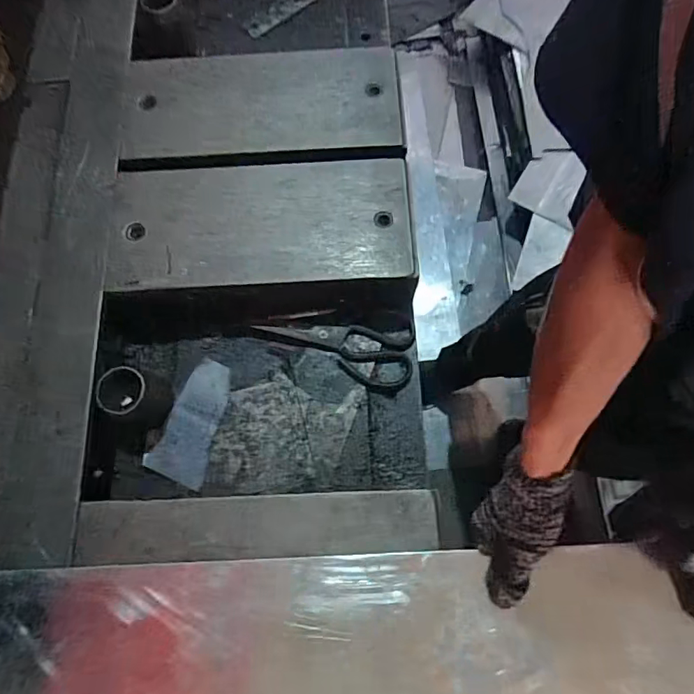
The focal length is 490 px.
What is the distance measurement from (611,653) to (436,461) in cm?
81.1

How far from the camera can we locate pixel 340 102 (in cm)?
65.5

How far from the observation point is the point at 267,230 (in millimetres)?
599

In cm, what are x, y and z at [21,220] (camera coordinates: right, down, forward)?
(-39.8, -15.4, 60.4)

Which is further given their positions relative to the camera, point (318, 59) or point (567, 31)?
point (318, 59)

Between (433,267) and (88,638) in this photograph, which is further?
(433,267)

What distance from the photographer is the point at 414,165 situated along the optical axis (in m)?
1.536

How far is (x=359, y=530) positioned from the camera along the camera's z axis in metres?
0.495

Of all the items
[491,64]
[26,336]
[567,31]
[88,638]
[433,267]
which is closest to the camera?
[567,31]

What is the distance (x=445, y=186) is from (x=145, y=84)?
103.4 centimetres

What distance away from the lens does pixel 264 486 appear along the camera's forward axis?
1.916ft

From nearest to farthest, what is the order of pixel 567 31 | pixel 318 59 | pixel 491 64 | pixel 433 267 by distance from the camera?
1. pixel 567 31
2. pixel 318 59
3. pixel 433 267
4. pixel 491 64

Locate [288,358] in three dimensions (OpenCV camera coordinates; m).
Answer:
(-0.075, 0.015, 0.632)

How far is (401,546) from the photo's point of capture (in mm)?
488

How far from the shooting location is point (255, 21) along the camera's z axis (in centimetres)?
79.9

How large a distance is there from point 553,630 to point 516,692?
0.064 m

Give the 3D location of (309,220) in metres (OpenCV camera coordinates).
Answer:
(-0.046, -0.154, 0.603)

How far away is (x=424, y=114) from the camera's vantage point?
1.584 metres

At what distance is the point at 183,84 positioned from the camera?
66.1 cm

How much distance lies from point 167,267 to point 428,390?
2.854ft

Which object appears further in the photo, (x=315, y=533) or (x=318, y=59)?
(x=318, y=59)

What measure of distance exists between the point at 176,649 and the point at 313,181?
52.5 centimetres

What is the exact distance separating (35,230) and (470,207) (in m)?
1.190
